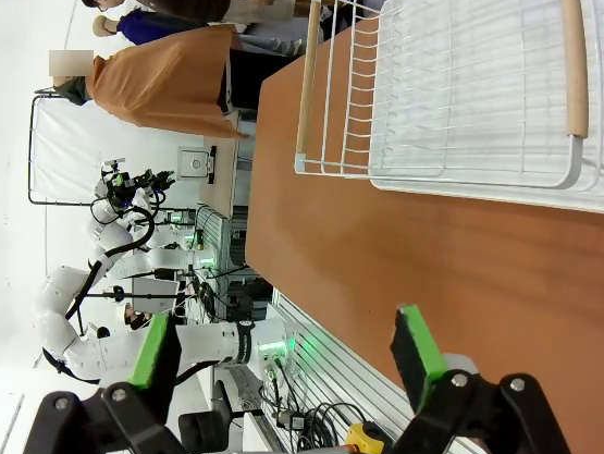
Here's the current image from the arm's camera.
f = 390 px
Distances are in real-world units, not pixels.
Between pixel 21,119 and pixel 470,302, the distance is 5.2 m.
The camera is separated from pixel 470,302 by 0.4 m.
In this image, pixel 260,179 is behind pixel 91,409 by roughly 1.1 m.
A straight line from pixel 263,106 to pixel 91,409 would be 1.2 m long.
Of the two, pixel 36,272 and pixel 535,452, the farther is pixel 36,272.
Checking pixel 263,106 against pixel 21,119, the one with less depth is pixel 263,106.
